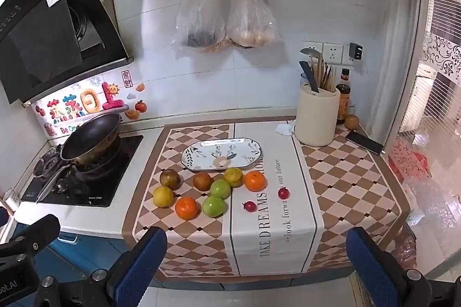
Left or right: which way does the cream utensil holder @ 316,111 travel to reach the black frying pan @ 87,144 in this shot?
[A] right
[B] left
B

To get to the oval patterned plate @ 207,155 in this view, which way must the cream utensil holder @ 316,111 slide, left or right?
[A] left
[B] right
A

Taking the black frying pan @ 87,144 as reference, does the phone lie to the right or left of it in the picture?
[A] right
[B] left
A

